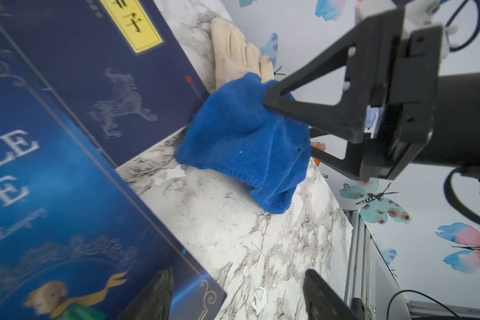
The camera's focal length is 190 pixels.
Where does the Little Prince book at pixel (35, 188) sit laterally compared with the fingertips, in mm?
Left: 108 millimeters
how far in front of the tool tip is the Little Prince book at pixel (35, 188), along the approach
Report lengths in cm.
2.5 centimeters
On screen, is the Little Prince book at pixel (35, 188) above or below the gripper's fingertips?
Above
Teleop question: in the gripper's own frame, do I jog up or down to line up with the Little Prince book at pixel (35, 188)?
Up
